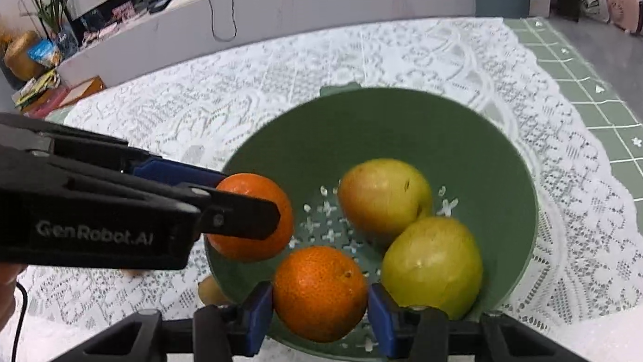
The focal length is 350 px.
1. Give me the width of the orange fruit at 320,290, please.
0.041 m.
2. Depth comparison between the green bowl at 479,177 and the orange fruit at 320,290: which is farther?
The green bowl.
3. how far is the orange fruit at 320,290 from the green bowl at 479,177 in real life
0.152 m.
